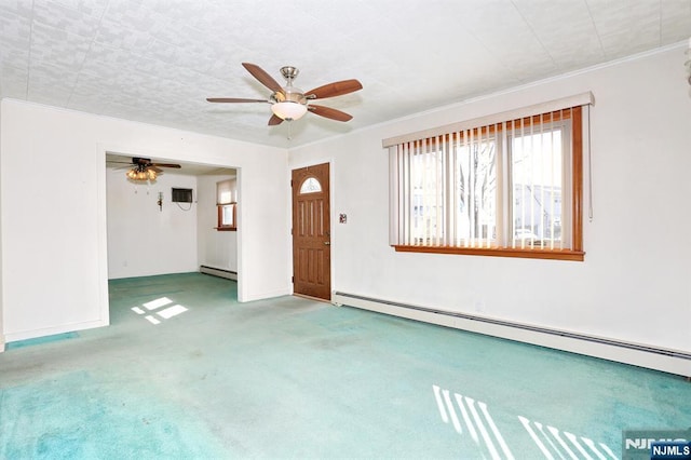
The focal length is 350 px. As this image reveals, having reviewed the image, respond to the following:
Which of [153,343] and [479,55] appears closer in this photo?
[479,55]

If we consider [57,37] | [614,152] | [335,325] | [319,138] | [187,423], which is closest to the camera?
[187,423]

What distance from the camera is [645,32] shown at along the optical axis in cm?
264

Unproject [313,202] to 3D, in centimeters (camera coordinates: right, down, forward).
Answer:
(-54, -47, 596)

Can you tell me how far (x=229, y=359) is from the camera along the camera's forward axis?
10.8 ft

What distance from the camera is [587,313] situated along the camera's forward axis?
129 inches

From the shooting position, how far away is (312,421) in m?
2.24

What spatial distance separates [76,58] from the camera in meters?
2.96

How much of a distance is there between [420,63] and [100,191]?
4058mm

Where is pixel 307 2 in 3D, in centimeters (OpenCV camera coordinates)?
(-24, -144, 224)

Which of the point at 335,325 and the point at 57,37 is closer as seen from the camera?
the point at 57,37

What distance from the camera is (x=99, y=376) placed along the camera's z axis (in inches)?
115

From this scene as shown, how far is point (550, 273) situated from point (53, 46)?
15.5ft

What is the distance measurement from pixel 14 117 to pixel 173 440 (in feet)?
13.2

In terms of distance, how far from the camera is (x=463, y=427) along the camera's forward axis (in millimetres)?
2152

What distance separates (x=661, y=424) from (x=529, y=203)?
198 cm

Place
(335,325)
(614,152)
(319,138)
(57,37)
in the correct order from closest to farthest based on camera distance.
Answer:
1. (57,37)
2. (614,152)
3. (335,325)
4. (319,138)

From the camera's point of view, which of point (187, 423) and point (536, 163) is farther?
point (536, 163)

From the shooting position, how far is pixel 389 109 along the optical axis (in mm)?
4352

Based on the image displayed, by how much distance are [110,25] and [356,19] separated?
1.73 meters

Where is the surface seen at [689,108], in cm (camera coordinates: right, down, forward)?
(271, -96, 278)

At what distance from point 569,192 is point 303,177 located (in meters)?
4.03

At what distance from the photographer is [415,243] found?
456cm
